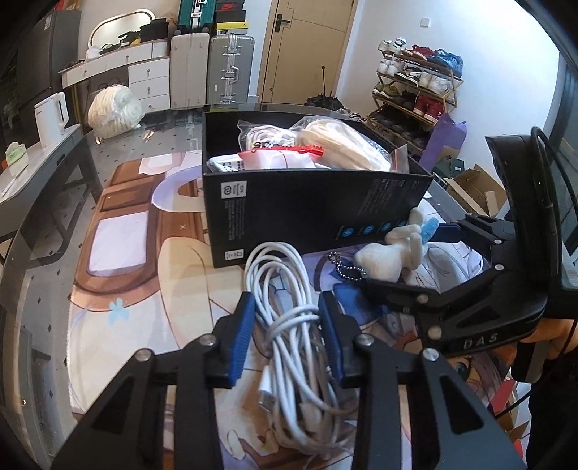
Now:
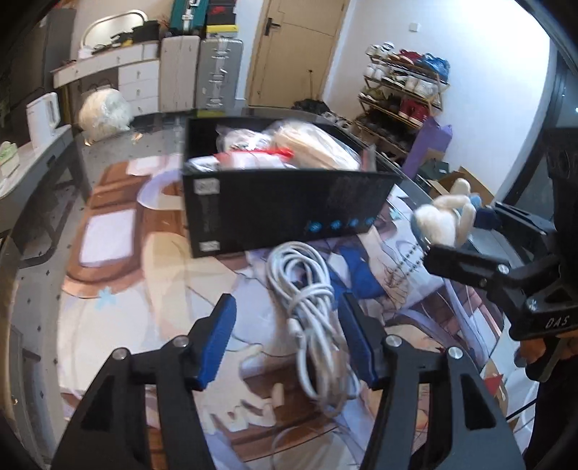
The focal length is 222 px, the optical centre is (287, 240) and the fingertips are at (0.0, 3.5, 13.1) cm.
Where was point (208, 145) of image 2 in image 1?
[228, 142]
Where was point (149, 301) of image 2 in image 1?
[166, 315]
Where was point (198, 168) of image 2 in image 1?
[219, 167]
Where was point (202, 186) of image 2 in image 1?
[228, 188]
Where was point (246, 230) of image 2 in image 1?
[273, 236]
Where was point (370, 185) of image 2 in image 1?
[404, 187]
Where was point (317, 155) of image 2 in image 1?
[349, 154]
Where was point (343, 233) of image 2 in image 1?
[375, 239]
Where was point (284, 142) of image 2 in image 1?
[313, 139]
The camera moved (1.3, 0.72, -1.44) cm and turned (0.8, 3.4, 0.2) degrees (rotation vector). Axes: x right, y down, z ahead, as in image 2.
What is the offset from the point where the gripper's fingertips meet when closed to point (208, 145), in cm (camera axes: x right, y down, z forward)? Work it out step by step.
In image 1: (228, 142)
Lens distortion: too large to triangulate
Depth: about 20.7 cm
Right of the camera: about -8.3 cm
Down from the camera: about -10.0 cm
Offset = (right, down, depth) - fingertips = (-8.3, -10.0, 20.7) - (0.0, 3.5, 13.1) = (-8.3, -13.5, 7.6) cm
Between the fingers? no
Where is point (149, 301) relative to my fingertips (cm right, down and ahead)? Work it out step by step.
In image 1: (166, 315)
Lens distortion: significant, but it mostly cancels in the depth
With the camera's turn undone = (166, 315) rotated by (-0.8, -3.4, -0.2) degrees = (148, 322)
Parallax in y = 322 - 301 = 21 px
Pixels from centre = 322 - 240 = 82 px
Depth = (focal length * move down - pixels from centre * move ahead) / parallax = (222 * 0.72 - 82 * (-1.44)) / 21 = (159.84 - (-118.08)) / 21 = 277.92 / 21 = 13.2 cm
Right of the camera: about -9.9 cm
Down from the camera: about 4.3 cm
Offset = (right, down, depth) - fingertips = (-9.9, 4.3, 13.2) - (0.0, 3.5, 13.1) = (-9.9, 0.8, 0.1) cm
Between the fingers? no
